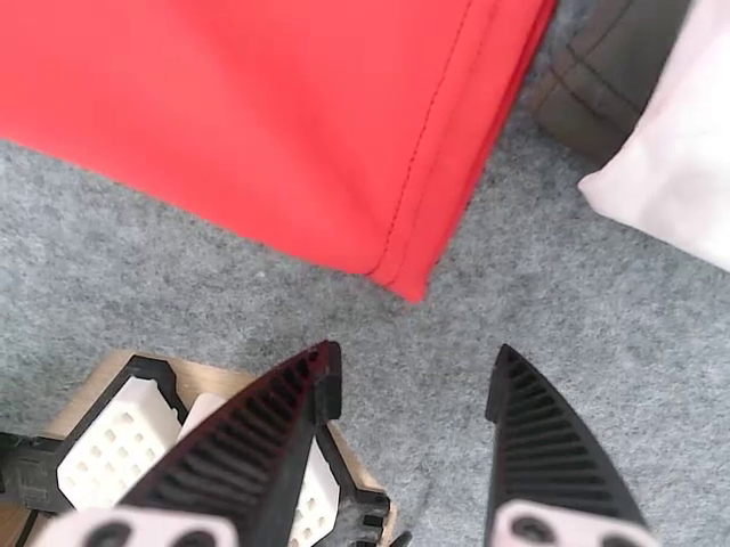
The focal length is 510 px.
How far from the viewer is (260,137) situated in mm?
149

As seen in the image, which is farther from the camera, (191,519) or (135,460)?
(135,460)

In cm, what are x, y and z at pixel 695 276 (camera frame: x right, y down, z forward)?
(10.6, 0.1, 17.1)

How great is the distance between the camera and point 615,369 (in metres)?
0.188

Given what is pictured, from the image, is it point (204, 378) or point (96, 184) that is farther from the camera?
point (204, 378)

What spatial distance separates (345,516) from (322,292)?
10.9 centimetres

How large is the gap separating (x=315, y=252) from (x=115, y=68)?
3.00 inches

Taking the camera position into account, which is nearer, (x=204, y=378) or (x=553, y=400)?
(x=553, y=400)

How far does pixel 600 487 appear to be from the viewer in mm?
88

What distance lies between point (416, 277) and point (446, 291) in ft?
0.043

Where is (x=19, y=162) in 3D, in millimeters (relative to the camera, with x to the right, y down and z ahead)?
(-113, -36, 164)

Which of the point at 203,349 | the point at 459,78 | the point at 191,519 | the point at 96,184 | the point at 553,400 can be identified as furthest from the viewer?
the point at 203,349

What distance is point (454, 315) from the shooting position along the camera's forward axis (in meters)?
0.181

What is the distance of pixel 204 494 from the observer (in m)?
0.082

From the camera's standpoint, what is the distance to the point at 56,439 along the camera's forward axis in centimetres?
21.9

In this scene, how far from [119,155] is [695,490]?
0.819 ft

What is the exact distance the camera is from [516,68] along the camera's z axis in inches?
5.62

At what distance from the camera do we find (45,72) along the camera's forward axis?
0.146 metres

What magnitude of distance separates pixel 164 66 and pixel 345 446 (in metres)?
0.153

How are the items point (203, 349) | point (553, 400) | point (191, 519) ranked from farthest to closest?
point (203, 349) → point (553, 400) → point (191, 519)

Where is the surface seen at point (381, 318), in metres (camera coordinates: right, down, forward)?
(0.002, 0.016, 0.183)

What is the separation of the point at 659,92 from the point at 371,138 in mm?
74

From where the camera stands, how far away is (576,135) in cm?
13.7
